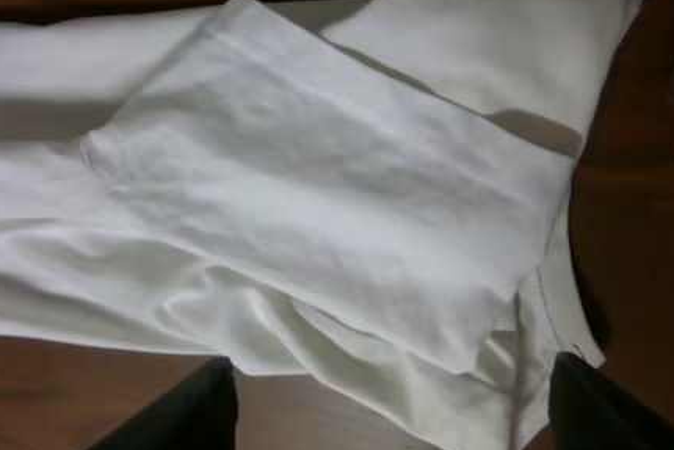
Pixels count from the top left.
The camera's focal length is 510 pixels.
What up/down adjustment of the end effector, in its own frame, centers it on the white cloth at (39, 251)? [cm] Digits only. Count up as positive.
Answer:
-5.7
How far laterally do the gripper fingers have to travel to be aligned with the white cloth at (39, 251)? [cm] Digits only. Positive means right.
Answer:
-18.1
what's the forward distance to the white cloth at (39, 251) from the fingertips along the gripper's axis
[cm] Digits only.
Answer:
15.5
